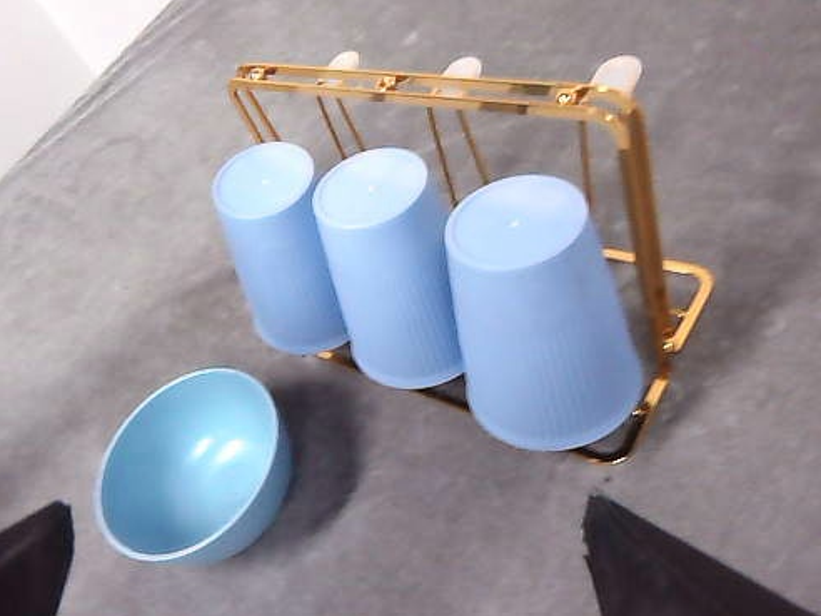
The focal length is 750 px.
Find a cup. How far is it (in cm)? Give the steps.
Location: (551, 358)
Edges: (489, 185), (576, 447)
Size in pixels = sqrt((576 - 489)**2 + (447 - 185)**2) = 276 px
Real size ~ 12.3 cm
Depth = focal length * real size / size in pixels = 750 * 12.3 / 276 = 33.4 cm
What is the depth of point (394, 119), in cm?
61.8
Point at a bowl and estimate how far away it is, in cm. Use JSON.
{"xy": [194, 469], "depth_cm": 47.1}
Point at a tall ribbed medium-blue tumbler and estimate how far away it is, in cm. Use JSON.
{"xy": [261, 191], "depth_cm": 38.7}
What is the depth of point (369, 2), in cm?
75.0
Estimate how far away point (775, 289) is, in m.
0.393
